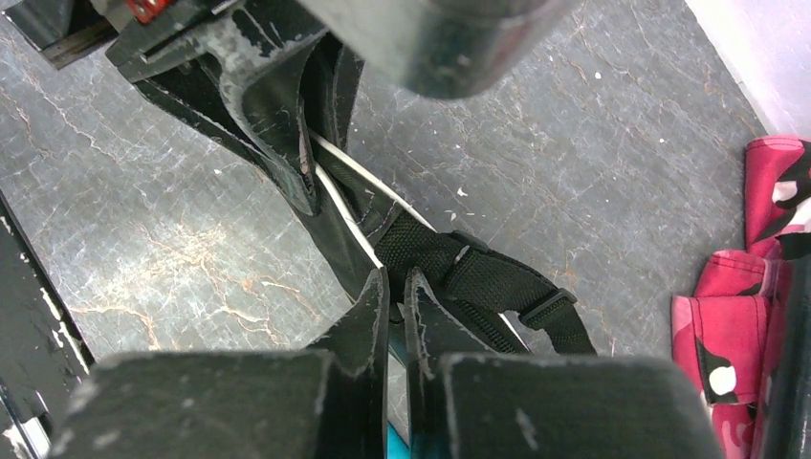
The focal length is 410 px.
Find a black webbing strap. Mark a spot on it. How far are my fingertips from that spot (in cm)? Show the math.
Where the fingertips would meet: pixel (399, 277), depth ≈ 15.0 cm
Black webbing strap: pixel (477, 274), depth ≈ 14.2 cm
Ahead = object depth - fingertip depth = 14.2 - 15.0 = -0.8 cm
Right of the fingertips ≈ 2.7 cm
Down from the fingertips ≈ -0.2 cm
Distance = sqrt(ahead^2 + right^2 + down^2) = sqrt((-0.8)^2 + 2.7^2 + (-0.2)^2) = 2.8 cm
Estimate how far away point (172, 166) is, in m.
0.369
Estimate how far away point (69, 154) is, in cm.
35.8
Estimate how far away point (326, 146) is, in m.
0.140
